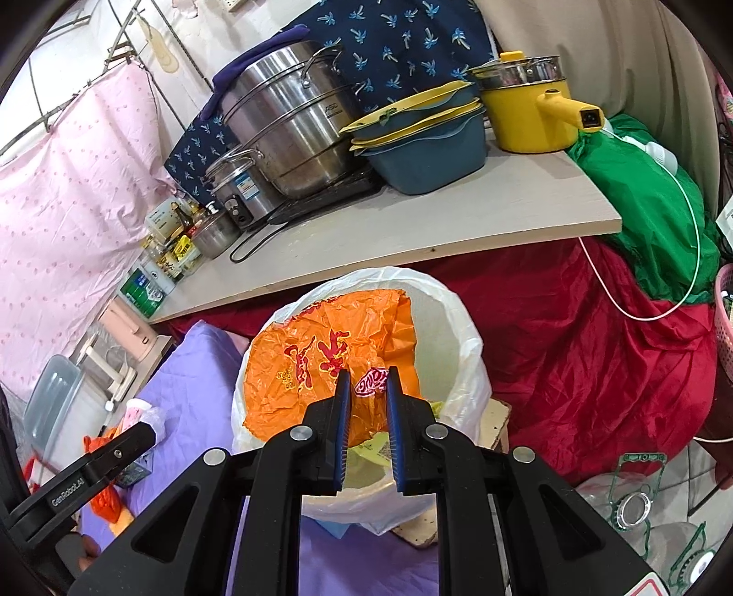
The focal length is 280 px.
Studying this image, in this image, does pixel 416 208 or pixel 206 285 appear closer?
pixel 416 208

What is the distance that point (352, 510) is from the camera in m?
0.155

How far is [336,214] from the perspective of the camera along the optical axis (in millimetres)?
526

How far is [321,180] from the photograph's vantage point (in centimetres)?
53.6

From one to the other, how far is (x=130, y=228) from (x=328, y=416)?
1.416 meters

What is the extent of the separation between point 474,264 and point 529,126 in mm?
249

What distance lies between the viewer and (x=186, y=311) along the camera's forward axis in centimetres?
64.3

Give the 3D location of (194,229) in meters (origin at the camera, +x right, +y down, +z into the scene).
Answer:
(-0.766, -0.346, 1.053)

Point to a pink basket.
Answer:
(723,321)

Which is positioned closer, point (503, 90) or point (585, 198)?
point (585, 198)

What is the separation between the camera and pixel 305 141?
18.48 inches

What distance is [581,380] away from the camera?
46.1cm

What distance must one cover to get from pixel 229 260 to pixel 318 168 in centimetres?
38.1

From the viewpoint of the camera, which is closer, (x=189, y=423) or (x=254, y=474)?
(x=254, y=474)

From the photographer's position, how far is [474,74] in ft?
1.061

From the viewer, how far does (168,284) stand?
97.2cm

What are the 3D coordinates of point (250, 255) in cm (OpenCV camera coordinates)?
(-28.2, -12.7, 63.1)

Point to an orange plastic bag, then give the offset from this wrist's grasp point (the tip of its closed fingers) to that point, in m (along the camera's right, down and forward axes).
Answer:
[320, 361], offset (-0.026, -0.009, 0.016)
